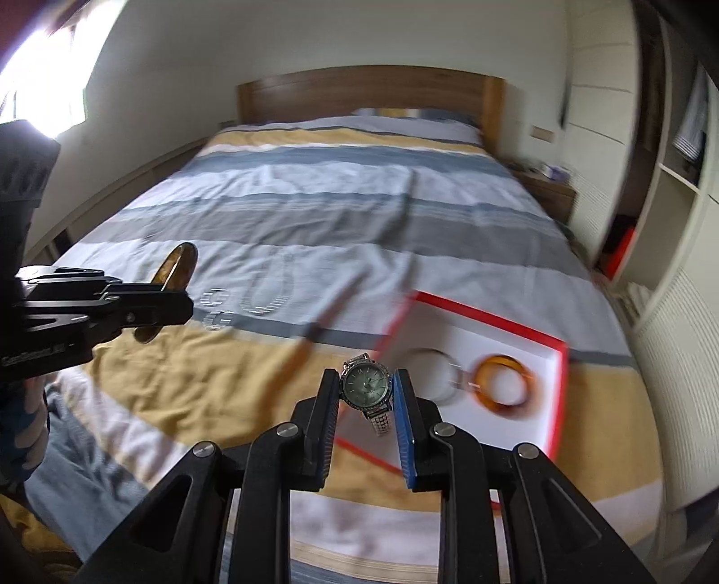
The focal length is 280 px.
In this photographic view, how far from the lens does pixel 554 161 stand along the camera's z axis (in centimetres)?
143.8

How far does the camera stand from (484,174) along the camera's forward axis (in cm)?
83.8

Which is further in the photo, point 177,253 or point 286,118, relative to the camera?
point 286,118

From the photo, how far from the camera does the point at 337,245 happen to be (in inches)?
18.92

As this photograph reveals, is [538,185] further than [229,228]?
Yes

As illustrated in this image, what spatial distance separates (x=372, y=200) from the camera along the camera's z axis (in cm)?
63.2

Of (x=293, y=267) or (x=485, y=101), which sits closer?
(x=293, y=267)

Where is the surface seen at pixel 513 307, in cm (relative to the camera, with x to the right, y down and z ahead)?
(21.2, 0.1, 35.9)

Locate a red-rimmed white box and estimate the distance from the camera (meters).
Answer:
(555,404), 0.230 meters

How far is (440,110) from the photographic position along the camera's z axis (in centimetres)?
135.6

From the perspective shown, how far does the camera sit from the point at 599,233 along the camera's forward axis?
1026 mm

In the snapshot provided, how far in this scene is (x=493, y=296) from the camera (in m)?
0.375

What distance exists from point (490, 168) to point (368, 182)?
1.780 feet

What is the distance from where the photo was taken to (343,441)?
233mm

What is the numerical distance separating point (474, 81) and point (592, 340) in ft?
5.708

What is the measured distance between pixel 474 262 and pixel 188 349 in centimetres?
46.5

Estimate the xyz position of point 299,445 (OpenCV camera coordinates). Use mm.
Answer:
(-20, 42, 74)

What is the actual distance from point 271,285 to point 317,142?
3.777 feet

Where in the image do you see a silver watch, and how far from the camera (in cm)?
[366, 382], 11.9 cm
